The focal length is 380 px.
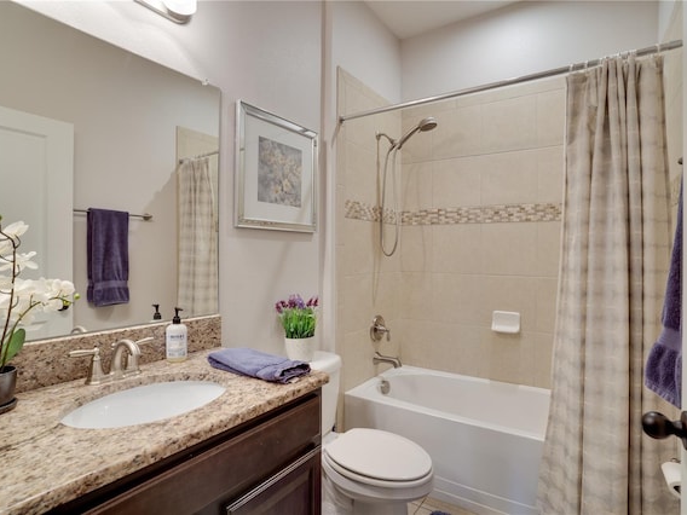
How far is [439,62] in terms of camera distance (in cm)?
275

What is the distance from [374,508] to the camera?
1543 millimetres

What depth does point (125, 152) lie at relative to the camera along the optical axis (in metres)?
1.23

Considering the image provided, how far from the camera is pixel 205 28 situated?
1436 mm

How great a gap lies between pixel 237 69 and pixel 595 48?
212 centimetres

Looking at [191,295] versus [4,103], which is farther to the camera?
[191,295]

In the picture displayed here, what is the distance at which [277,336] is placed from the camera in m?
1.80

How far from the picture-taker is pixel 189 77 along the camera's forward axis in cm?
139

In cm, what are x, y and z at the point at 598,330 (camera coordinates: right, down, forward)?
(106, 30, 158)

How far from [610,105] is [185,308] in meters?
1.91

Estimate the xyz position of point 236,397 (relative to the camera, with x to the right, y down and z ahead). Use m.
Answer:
(-0.28, 0.36, 0.98)

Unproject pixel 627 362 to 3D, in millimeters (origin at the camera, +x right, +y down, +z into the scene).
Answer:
(1126, 415, 1503)

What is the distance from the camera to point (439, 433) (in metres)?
1.98

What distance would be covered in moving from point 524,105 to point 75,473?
8.94ft

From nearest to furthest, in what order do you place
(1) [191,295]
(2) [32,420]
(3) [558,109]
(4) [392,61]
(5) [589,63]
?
(2) [32,420]
(1) [191,295]
(5) [589,63]
(3) [558,109]
(4) [392,61]

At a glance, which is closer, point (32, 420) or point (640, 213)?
point (32, 420)

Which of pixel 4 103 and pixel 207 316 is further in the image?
pixel 207 316

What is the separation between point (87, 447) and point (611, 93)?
2.12 metres

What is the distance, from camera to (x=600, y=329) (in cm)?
158

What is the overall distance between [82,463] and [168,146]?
40.6 inches

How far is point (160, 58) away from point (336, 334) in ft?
4.99

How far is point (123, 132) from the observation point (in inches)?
48.1

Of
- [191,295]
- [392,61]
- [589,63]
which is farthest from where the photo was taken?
[392,61]
